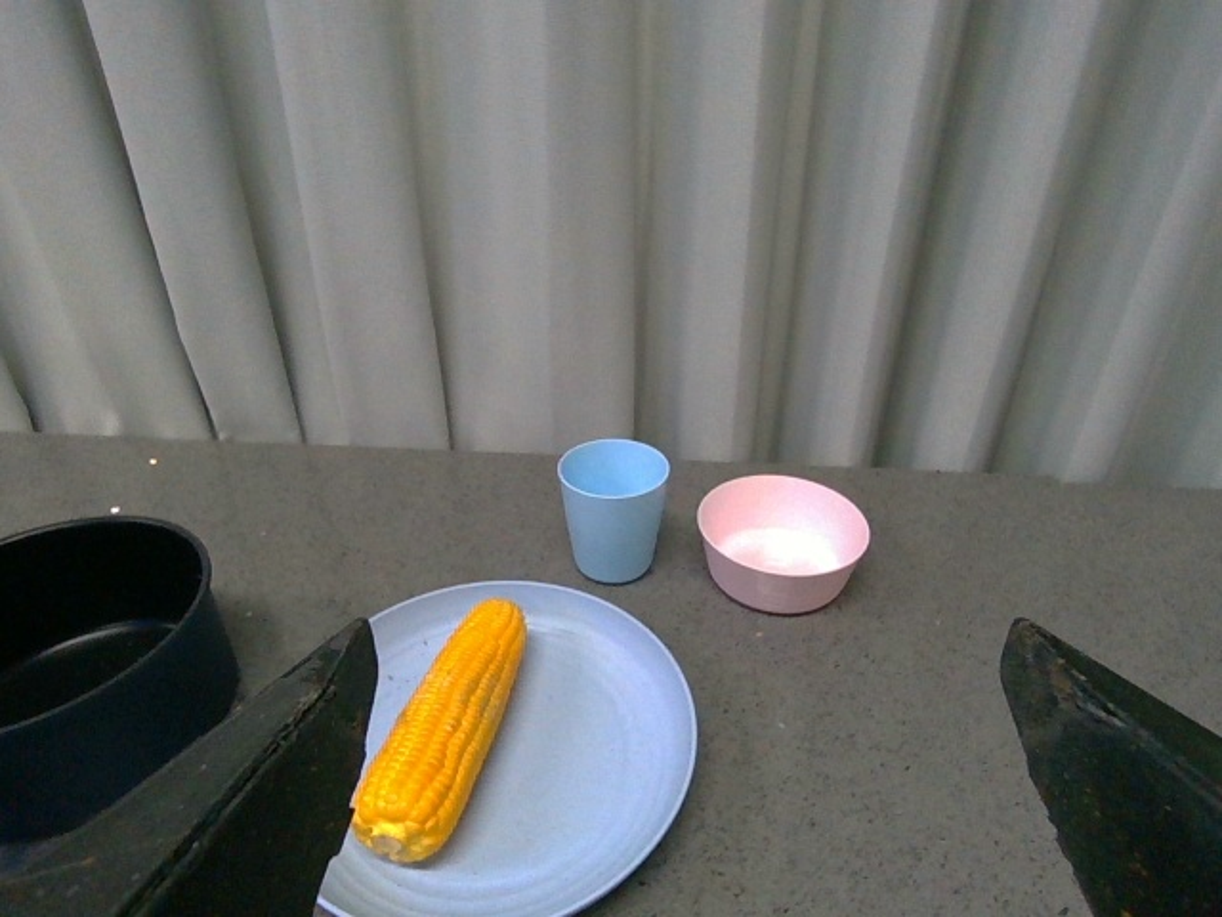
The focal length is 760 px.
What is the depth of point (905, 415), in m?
0.70
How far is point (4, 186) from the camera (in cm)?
60.9
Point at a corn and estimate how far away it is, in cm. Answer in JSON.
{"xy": [413, 793], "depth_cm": 34.3}
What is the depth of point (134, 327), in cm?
67.2
